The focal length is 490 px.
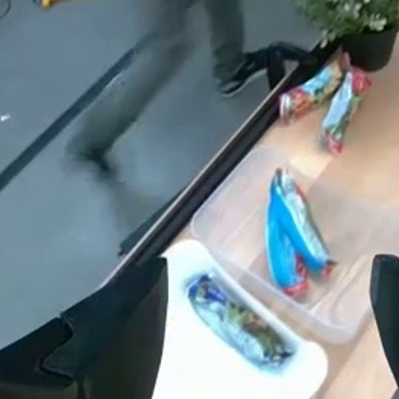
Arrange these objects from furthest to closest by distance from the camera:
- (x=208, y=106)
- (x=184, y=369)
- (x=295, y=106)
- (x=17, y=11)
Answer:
(x=17, y=11)
(x=208, y=106)
(x=295, y=106)
(x=184, y=369)

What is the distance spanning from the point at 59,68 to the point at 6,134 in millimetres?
411

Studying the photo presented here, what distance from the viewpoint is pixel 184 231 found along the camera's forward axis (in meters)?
0.61

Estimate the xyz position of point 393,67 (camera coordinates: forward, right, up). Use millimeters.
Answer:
(689, 278, 189)

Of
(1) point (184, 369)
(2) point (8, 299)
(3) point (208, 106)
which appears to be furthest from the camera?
(3) point (208, 106)

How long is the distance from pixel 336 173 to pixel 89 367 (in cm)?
58.1

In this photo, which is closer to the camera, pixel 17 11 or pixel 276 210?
pixel 276 210

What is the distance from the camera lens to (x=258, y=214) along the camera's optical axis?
603mm

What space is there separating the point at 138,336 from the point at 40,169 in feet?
6.54

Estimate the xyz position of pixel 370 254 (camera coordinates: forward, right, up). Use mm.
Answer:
(542, 192, -61)

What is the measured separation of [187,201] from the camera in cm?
62.5

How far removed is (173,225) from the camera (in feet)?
2.00

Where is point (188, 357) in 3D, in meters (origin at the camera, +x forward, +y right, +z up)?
(0.518, -0.011, -0.166)

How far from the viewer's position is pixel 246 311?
51.0 cm

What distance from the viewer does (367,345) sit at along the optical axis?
49.0 centimetres

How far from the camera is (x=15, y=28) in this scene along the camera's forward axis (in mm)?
2588

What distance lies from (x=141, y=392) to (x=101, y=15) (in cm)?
261.6

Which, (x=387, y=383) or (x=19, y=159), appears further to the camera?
(x=19, y=159)

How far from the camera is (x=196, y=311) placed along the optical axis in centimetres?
53.5

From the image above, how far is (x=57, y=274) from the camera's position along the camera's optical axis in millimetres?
1675

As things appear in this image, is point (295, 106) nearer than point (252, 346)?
No

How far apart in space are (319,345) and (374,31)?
1.300 ft
